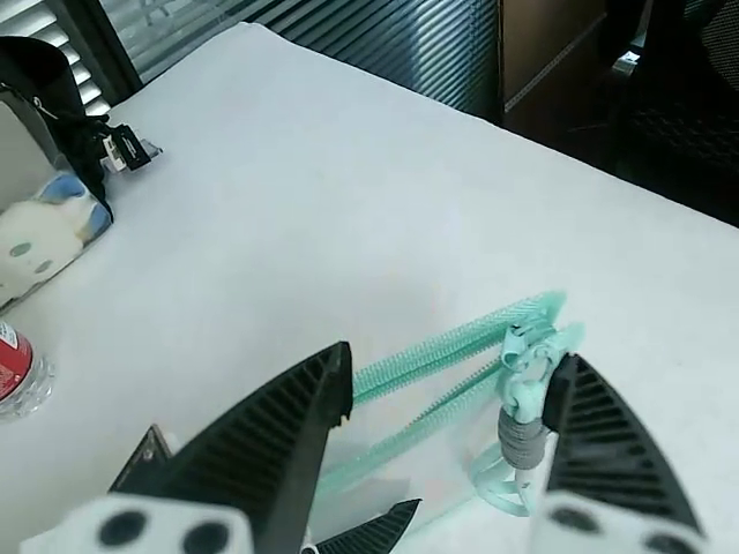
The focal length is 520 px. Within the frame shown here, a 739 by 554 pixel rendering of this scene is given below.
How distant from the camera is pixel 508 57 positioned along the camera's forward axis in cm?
104.2

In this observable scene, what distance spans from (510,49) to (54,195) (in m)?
0.887

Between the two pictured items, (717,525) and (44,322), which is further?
(44,322)

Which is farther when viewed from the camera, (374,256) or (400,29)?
(400,29)

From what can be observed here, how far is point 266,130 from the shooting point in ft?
1.798

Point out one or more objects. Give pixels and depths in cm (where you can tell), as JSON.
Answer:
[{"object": "bottle", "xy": [14, 369]}, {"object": "dark bag", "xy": [46, 104], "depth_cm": 40.7}]

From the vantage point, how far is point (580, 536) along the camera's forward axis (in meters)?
0.072

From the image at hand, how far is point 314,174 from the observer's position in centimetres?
50.6

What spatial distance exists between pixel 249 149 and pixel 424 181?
0.604ft

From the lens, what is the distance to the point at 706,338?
376mm

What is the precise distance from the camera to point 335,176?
0.503 m

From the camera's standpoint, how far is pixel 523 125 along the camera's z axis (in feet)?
3.946

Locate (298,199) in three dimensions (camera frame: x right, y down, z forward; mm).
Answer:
(-61, -66, 492)

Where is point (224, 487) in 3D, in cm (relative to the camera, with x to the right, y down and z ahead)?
(-2.3, 3.6, 8.6)

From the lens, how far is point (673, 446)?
0.341 metres

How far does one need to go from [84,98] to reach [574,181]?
0.531m

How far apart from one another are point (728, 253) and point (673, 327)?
8.5cm
